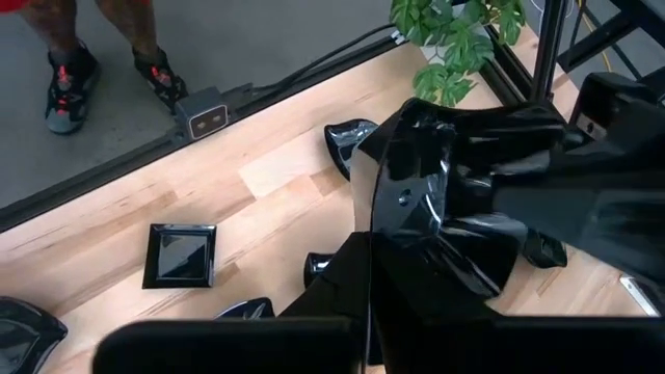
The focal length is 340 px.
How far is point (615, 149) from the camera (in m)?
0.149
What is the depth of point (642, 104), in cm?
15.7
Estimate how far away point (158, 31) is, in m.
1.330
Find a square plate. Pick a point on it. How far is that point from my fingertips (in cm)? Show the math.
Where the fingertips would meet: pixel (371, 244), depth ≈ 10.9 cm
Square plate: pixel (179, 255), depth ≈ 33.4 cm
Ahead = object depth - fingertip depth = 33.4 - 10.9 = 22.5 cm
Right of the fingertips ≈ -17.0 cm
Down from the fingertips ≈ 4.9 cm
Distance = √(ahead² + right² + down²) = √(22.5² + (-17.0)² + 4.9²) = 28.6 cm
